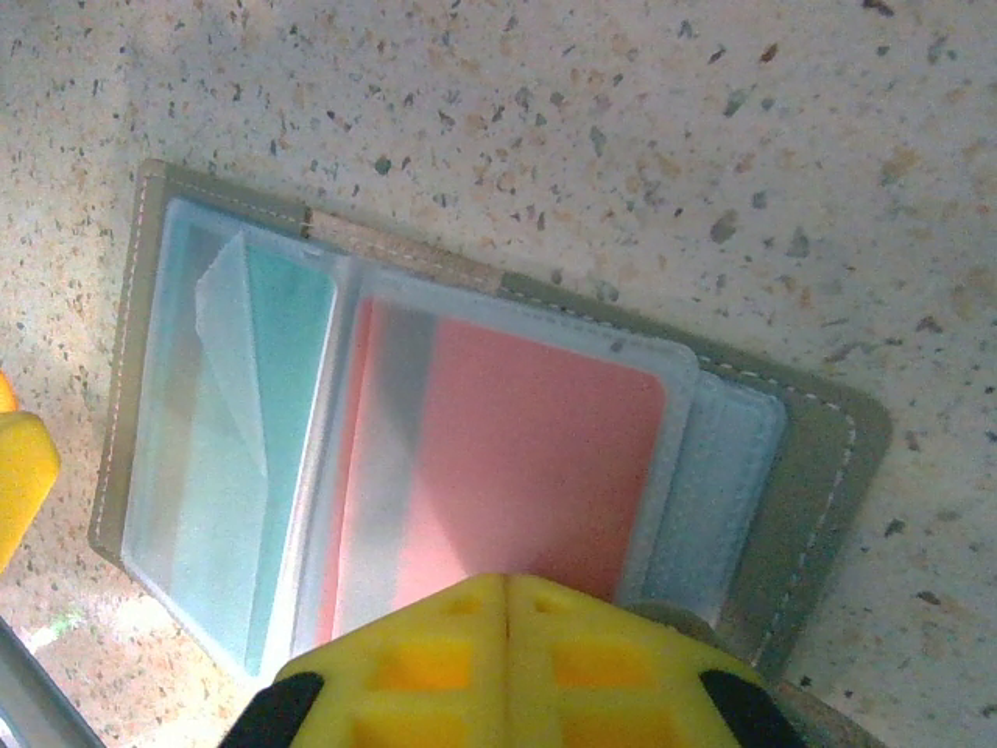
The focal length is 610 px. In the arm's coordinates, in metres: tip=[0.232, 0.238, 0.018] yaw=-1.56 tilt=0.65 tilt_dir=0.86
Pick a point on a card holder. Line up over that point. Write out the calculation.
Card holder: at (810, 468)
Where the gripper would land: (541, 583)
Gap right in the picture ≈ 0.040 m
Gap up in the picture ≈ 0.024 m
Picture right, in the arm's axes = (cos(yaw), sin(yaw)) = (cos(-1.56), sin(-1.56)) = (0.011, -1.000)
Picture up, in the arm's axes = (-sin(yaw), cos(yaw)) = (1.000, 0.011)
Move = gap right × picture right + gap up × picture up = 0.040 × (0.011, -1.000) + 0.024 × (1.000, 0.011) = (0.024, -0.040) m
Target = tip + move = (0.232, 0.238) + (0.024, -0.040) = (0.256, 0.198) m
Distance to move = √(0.024² + (-0.040)²) = 0.047 m
Lined up already (within 0.02 m)? 0.047 ≥ 0.02, so no
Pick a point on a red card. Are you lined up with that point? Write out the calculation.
Red card: at (514, 452)
Where the gripper would land: (541, 583)
Gap right in the picture ≈ -0.002 m
Gap up in the picture ≈ 0.023 m
Picture right, in the arm's axes = (cos(yaw), sin(yaw)) = (cos(-1.56), sin(-1.56)) = (0.011, -1.000)
Picture up, in the arm's axes = (-sin(yaw), cos(yaw)) = (1.000, 0.011)
Move = gap right × picture right + gap up × picture up = -0.002 × (0.011, -1.000) + 0.023 × (1.000, 0.011) = (0.023, 0.002) m
Target = tip + move = (0.232, 0.238) + (0.023, 0.002) = (0.255, 0.240) m
Distance to move = √(0.023² + 0.002²) = 0.023 m
Lined up (within 0.02 m)? 0.023 ≥ 0.02, so no
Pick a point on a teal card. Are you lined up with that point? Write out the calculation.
Teal card: at (234, 421)
Where the gripper would land: (541, 583)
Gap right in the picture ≈ -0.068 m
Gap up in the picture ≈ 0.025 m
Picture right, in the arm's axes = (cos(yaw), sin(yaw)) = (cos(-1.56), sin(-1.56)) = (0.011, -1.000)
Picture up, in the arm's axes = (-sin(yaw), cos(yaw)) = (1.000, 0.011)
Move = gap right × picture right + gap up × picture up = -0.068 × (0.011, -1.000) + 0.025 × (1.000, 0.011) = (0.024, 0.068) m
Target = tip + move = (0.232, 0.238) + (0.024, 0.068) = (0.256, 0.306) m
Distance to move = √(0.024² + 0.068²) = 0.072 m
Lined up (within 0.02 m)? 0.072 ≥ 0.02, so no
